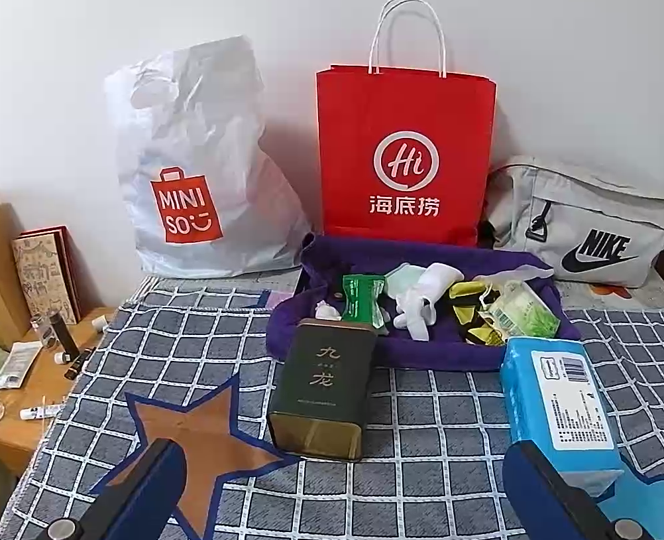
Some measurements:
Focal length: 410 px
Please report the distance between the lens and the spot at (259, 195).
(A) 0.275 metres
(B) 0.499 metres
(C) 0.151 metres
B
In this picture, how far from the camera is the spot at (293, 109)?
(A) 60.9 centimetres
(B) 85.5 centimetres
A
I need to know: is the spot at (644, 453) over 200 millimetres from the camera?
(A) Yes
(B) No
A
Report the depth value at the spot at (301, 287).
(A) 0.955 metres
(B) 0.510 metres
B
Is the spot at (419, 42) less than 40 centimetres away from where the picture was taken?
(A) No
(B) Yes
A
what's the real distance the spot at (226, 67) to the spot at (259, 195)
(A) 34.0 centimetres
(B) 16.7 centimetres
B
